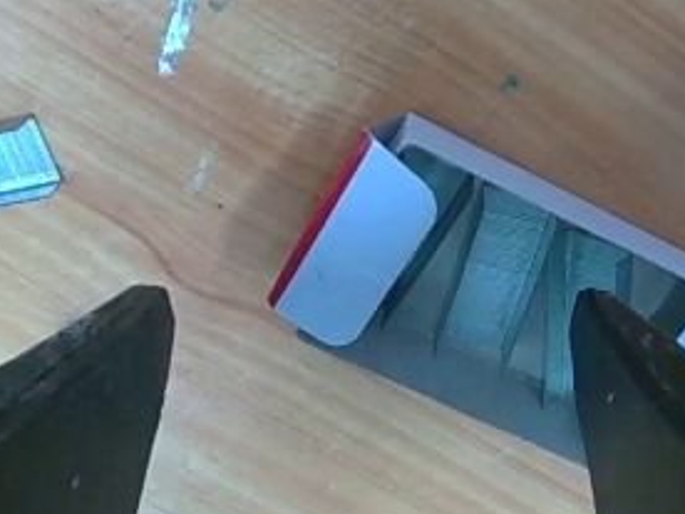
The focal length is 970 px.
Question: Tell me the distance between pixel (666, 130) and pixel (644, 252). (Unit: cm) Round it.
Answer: 2

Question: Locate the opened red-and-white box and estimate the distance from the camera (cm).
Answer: (547, 299), 16 cm

